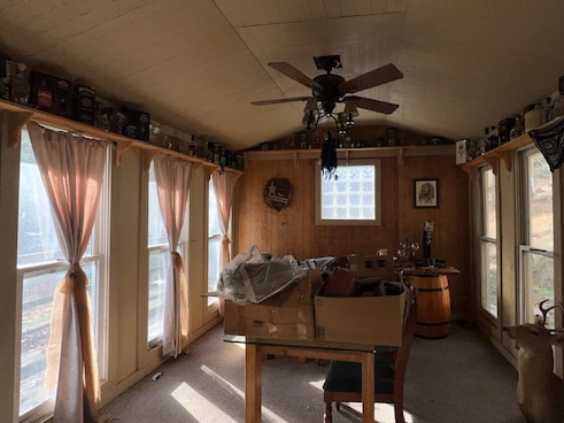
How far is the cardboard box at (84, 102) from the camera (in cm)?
212.1
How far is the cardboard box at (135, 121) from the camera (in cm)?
261.9
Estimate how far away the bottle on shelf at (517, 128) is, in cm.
277.1
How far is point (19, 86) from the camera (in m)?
1.77
